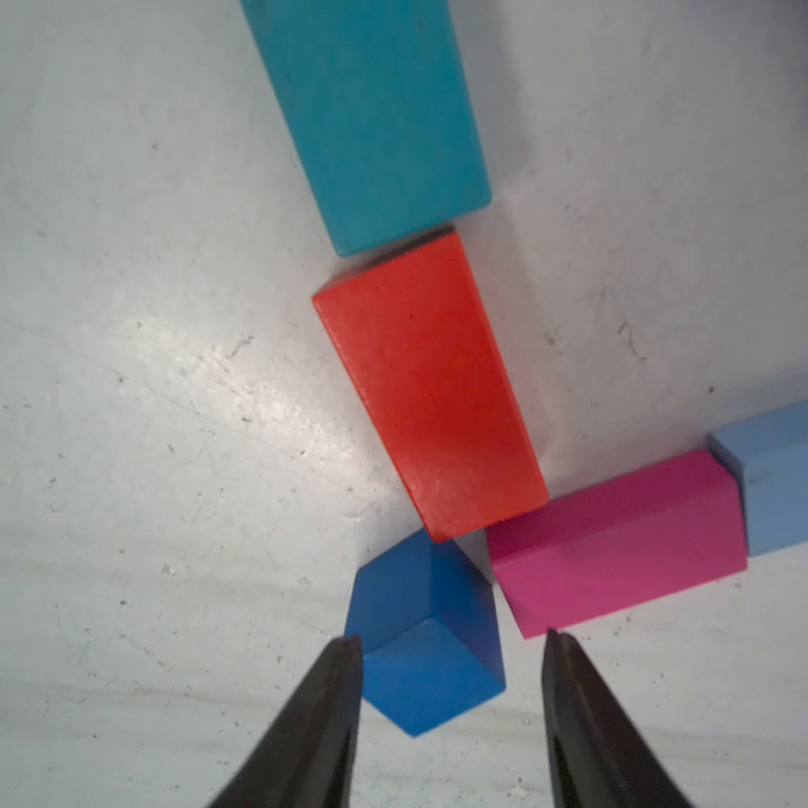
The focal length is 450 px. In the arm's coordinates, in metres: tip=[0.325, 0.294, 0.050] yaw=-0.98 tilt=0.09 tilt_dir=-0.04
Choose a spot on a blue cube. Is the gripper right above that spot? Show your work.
Blue cube: at (422, 630)
Spot straight below the gripper: (457, 633)
Gap right in the picture ≈ -0.008 m
Gap up in the picture ≈ 0.003 m
Picture right, in the arm's axes = (cos(yaw), sin(yaw)) = (cos(-0.98), sin(-0.98)) = (0.557, -0.830)
Picture up, in the arm's axes = (-sin(yaw), cos(yaw)) = (0.830, 0.557)
Move = gap right × picture right + gap up × picture up = -0.008 × (0.557, -0.830) + 0.003 × (0.830, 0.557) = (-0.002, 0.008) m
New position = tip + move = (0.325, 0.294) + (-0.002, 0.008) = (0.323, 0.302) m
Distance to move = √((-0.002)² + 0.008²) = 0.008 m
Lined up (within 0.02 m)? 0.008 < 0.02, so yes
